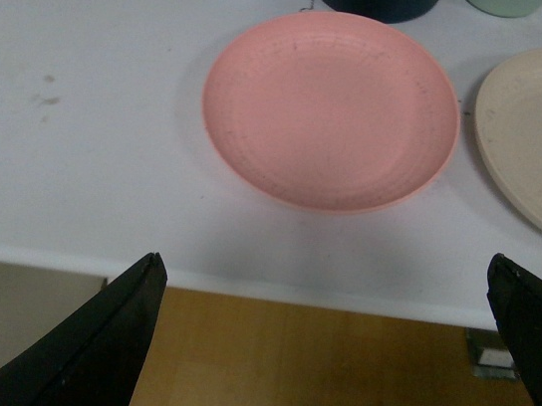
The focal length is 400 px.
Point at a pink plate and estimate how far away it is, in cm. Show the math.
Pixel: (329, 109)
Opposite edges: (204, 92), (457, 131)
Span in the image = sqrt((457 - 204)^2 + (131 - 92)^2) = 256 px
True span ≈ 22.1 cm
Depth = focal length * true span / span in the image = 400 * 22.1 / 256 = 34.5 cm
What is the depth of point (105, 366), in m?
0.074
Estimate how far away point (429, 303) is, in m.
0.290
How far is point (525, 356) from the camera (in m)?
0.086
